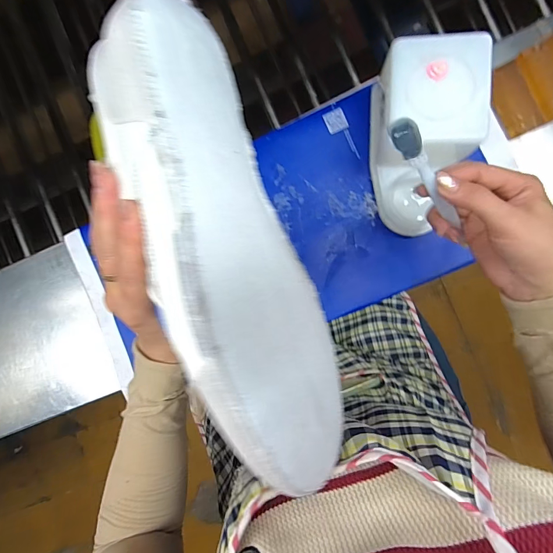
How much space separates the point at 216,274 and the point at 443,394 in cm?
38.6

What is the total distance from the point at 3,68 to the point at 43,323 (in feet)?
1.930

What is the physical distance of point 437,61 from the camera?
0.361m

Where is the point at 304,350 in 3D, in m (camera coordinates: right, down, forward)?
(0.015, 0.041, 0.198)

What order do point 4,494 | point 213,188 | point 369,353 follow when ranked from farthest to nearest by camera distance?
1. point 4,494
2. point 369,353
3. point 213,188

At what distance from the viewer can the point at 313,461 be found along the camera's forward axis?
18.9 centimetres

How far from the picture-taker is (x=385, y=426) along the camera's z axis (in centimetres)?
25.1

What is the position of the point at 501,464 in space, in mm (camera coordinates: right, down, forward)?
(136, 114, 219)

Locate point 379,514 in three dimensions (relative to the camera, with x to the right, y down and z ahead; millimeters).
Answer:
(63, 145, 216)

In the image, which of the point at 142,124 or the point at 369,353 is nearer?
the point at 142,124

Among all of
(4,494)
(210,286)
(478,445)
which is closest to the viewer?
(210,286)

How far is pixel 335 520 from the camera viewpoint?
0.219m

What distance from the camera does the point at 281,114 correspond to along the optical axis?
2.540 feet

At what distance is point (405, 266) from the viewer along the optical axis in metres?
0.462

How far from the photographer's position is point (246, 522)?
0.207 meters

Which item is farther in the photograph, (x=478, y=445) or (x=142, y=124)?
(x=478, y=445)

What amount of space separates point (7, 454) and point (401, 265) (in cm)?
161.3

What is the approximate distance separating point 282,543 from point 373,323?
13.57 inches

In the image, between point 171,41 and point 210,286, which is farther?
point 171,41

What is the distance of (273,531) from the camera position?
0.708ft

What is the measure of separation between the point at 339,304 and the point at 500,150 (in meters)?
0.277

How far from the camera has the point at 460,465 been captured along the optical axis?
21.1 centimetres
